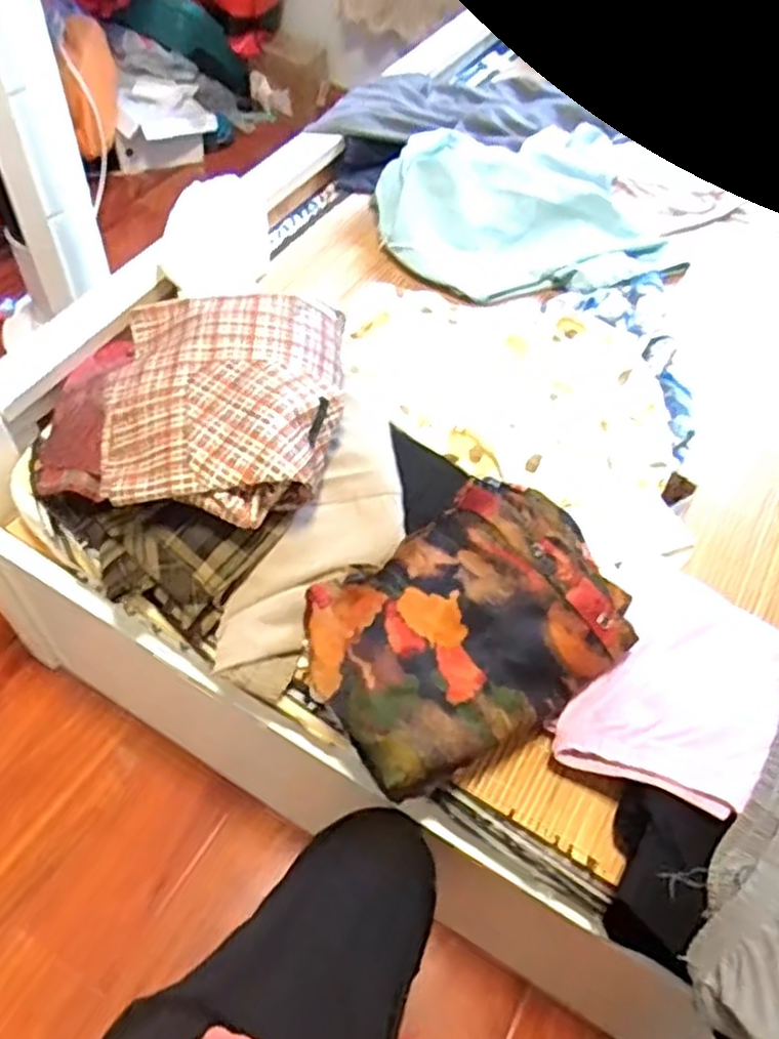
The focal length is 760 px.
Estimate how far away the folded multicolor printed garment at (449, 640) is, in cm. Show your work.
Edges: (322, 705), (581, 531)
Real span ≈ 28.3 cm
Apparent span = √((581 − 322)² + (705 − 531)²) = 312 px
Distance from the camera = focal length × real span / apparent span = 760 × 28.3 / 312 = 68.9 cm
